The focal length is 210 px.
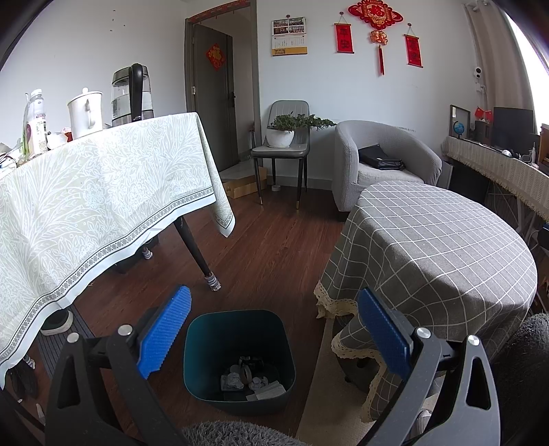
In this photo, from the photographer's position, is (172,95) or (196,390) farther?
(172,95)

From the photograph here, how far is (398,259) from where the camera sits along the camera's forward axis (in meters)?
0.25

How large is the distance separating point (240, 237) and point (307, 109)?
1198 mm

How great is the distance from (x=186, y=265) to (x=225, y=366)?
62.9 cm

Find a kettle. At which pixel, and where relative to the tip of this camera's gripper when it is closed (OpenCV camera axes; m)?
(132, 93), offset (-0.389, -0.407, 0.268)

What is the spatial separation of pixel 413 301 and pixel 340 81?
5.934 ft

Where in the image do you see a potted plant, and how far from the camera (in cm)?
(285, 132), 145.5 cm

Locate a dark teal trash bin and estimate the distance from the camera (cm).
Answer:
(239, 357), 56.2 cm

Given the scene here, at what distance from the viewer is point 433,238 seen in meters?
0.28

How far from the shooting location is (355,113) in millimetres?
1496

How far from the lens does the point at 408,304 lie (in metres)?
0.23

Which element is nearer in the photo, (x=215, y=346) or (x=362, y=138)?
(x=215, y=346)

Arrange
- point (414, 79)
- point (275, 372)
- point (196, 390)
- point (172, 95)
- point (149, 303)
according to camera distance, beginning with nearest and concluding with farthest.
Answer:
1. point (196, 390)
2. point (275, 372)
3. point (149, 303)
4. point (414, 79)
5. point (172, 95)

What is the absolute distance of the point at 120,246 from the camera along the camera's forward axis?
0.38 m

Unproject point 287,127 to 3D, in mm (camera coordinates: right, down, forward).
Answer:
(102, -695, 1357)

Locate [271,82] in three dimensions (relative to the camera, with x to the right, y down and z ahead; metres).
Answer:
(-0.014, -1.305, 1.584)

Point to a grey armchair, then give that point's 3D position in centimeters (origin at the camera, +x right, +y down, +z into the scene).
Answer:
(349, 166), at (43.8, -35.1, 112.1)

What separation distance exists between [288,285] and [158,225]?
2.037 feet

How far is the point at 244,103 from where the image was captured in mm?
2579

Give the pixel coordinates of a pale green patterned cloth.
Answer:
[96,192]

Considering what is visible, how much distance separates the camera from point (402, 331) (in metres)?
0.07

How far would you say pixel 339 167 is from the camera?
1.23 m
